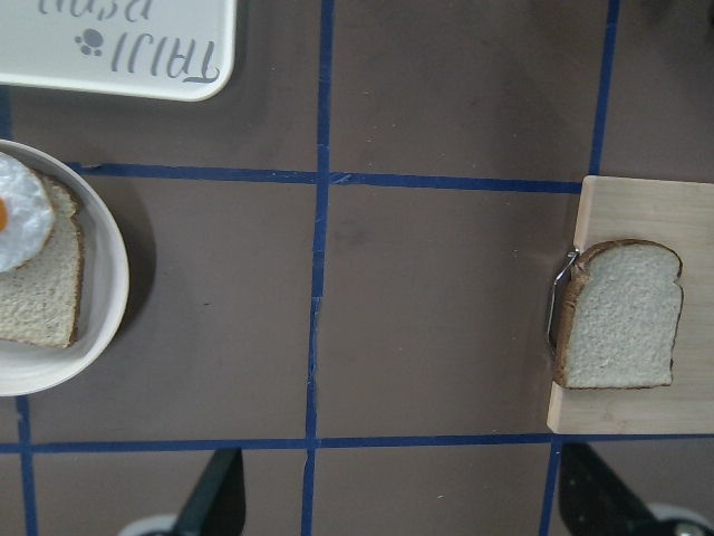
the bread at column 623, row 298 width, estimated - 4 inches
